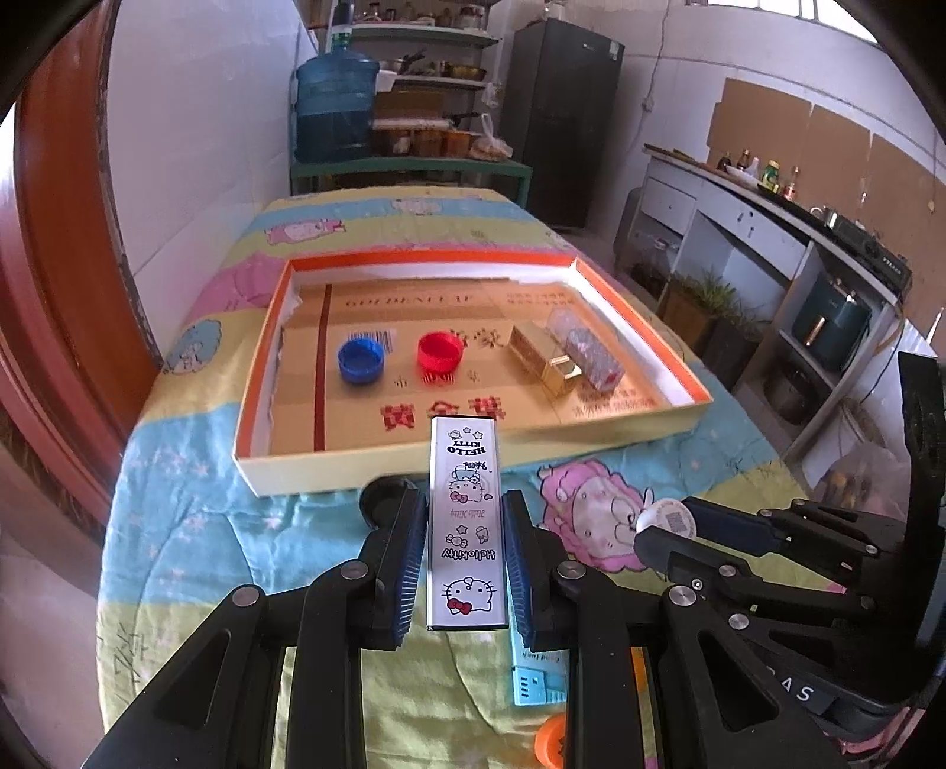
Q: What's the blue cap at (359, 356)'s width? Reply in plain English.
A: The width of the blue cap at (359, 356) is 2.9 cm.
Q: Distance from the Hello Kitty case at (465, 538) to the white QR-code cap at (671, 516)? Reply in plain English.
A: A straight line from the white QR-code cap at (671, 516) to the Hello Kitty case at (465, 538) would be 10.2 cm long.
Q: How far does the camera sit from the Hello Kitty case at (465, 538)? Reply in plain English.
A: The range from the camera to the Hello Kitty case at (465, 538) is 11.0 cm.
